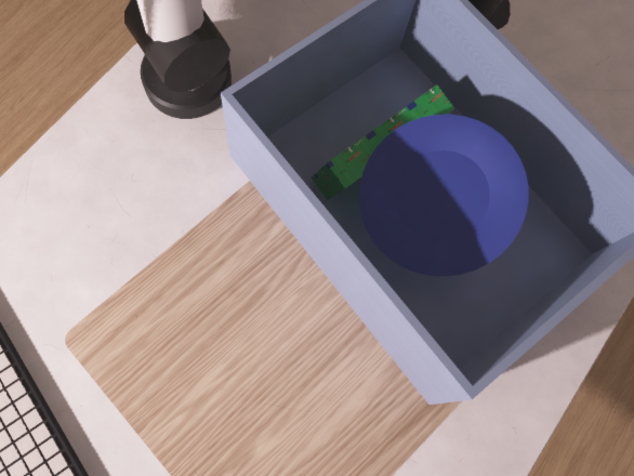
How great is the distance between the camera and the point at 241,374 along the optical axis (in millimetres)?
753

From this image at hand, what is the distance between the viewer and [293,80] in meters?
0.744

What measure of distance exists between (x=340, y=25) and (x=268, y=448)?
1.608 feet

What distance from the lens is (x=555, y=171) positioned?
2.547 ft

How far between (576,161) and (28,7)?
5.839ft

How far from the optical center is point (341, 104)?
0.859m

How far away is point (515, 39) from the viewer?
0.912 metres

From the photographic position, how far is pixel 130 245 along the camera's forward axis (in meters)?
0.788

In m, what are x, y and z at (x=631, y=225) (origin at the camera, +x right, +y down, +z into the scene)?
(0.358, -0.014, 0.725)

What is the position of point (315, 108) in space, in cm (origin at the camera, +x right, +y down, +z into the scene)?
(-0.2, -17.7, 85.5)

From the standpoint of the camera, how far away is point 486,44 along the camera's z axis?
0.732m

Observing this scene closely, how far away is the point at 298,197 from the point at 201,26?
237mm

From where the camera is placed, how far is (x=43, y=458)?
701 millimetres

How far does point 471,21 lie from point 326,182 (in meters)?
0.254

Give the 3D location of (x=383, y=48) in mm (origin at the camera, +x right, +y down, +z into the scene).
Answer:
(91, -260, 851)

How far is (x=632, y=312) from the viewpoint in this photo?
1754mm
